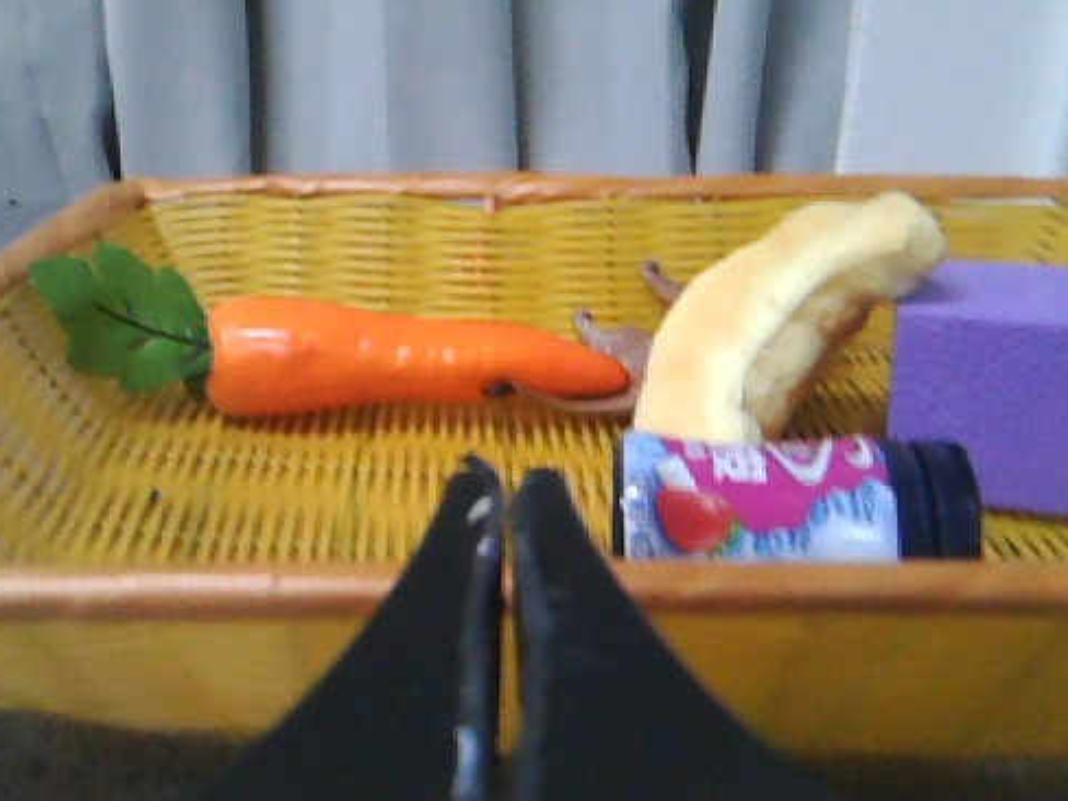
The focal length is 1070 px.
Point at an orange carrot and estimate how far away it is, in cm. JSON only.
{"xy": [388, 357], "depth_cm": 35.3}
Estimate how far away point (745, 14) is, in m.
0.60
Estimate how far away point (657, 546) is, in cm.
24.0
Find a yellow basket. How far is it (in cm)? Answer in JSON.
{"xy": [123, 594], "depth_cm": 17.5}
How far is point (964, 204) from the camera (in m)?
0.45
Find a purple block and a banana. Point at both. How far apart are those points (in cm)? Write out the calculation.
Purple block: pixel (1014, 379), depth ≈ 30.6 cm
Banana: pixel (782, 320), depth ≈ 32.1 cm
Difference across the image ≈ 6.3 cm
Depth difference = 32.1 − 30.6 = 1.5 cm
Straight-line distance = √(difference across the image² + depth difference²) = √(6.3² + 1.5²) = 6.5 cm
